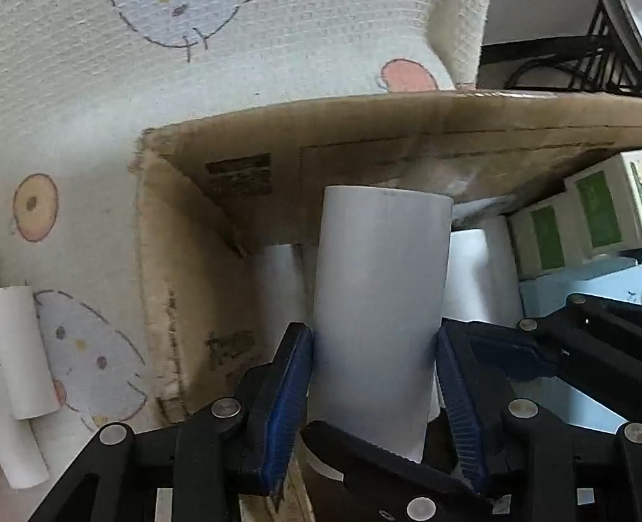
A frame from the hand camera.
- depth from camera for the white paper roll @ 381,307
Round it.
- Around 11 centimeters.
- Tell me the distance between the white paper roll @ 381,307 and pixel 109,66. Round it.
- ~25 centimeters
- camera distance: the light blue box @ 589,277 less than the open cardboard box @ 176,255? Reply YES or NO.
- NO
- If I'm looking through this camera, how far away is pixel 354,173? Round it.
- The camera is 13 centimeters from pixel 354,173.
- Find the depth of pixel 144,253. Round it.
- 9 centimeters.
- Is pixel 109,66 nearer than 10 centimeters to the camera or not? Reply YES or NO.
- NO
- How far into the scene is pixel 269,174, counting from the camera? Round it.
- It's about 12 centimeters away.
